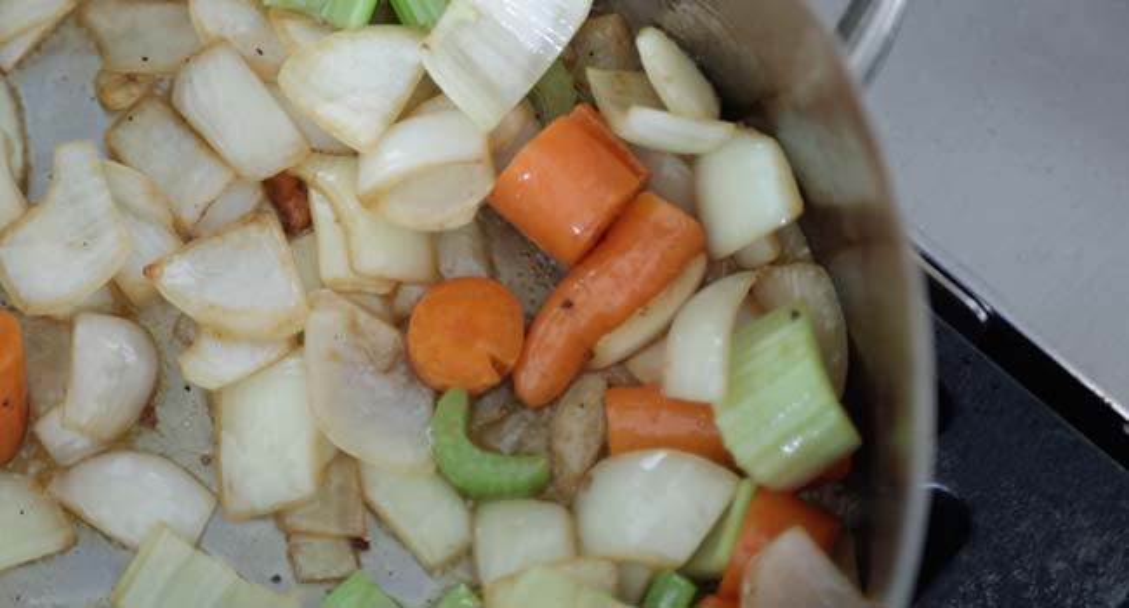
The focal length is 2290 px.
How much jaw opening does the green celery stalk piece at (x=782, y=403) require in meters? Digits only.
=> 0.026
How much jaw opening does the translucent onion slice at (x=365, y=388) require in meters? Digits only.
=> 0.022
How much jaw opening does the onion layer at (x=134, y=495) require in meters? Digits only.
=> 0.020
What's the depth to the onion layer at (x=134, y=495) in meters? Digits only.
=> 0.494
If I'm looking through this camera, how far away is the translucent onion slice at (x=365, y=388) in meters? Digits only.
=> 0.496
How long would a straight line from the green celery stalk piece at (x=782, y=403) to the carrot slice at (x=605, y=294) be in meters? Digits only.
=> 0.046
